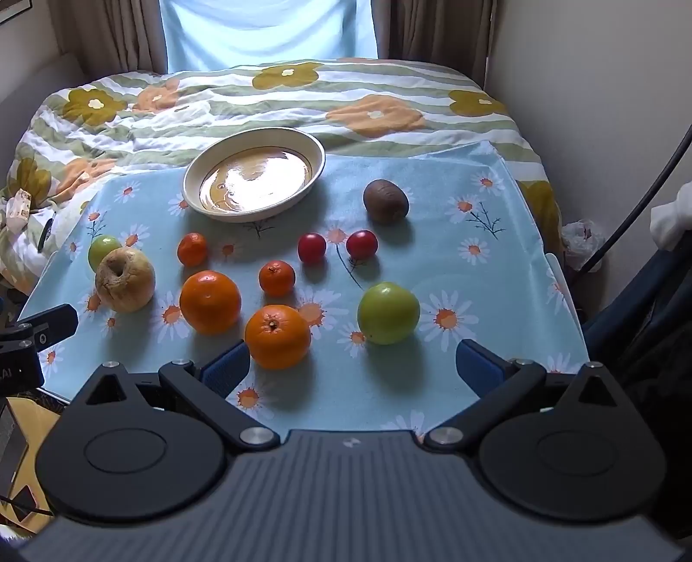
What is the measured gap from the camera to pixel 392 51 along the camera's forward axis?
4.311 feet

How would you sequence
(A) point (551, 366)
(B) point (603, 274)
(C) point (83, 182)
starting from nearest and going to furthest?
(A) point (551, 366)
(B) point (603, 274)
(C) point (83, 182)

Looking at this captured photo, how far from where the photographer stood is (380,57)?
1351 mm

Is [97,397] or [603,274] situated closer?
[97,397]

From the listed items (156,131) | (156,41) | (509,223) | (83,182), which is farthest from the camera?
(156,41)

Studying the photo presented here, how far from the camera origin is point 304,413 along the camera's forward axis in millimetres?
252

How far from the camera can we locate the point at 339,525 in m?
0.036

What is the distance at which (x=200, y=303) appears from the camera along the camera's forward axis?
0.264 meters

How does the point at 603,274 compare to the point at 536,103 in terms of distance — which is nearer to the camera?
the point at 603,274

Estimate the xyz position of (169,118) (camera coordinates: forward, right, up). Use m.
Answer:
(0.938, -0.649, 0.527)

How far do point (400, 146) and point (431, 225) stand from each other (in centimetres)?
47.8

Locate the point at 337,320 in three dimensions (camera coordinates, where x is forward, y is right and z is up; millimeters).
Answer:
(306, -12, -53)

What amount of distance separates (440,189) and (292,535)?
432mm

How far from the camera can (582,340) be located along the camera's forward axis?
240mm

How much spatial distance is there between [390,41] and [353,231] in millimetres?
1383

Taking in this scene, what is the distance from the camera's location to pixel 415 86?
1023 millimetres

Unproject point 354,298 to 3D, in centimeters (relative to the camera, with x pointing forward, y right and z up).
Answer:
(32.0, 0.4, -3.3)

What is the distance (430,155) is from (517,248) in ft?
0.754

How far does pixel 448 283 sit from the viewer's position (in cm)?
33.0

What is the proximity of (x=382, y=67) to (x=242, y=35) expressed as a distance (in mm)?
798

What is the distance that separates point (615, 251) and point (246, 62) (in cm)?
176.1

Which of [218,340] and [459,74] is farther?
[459,74]

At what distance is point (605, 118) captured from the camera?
588mm
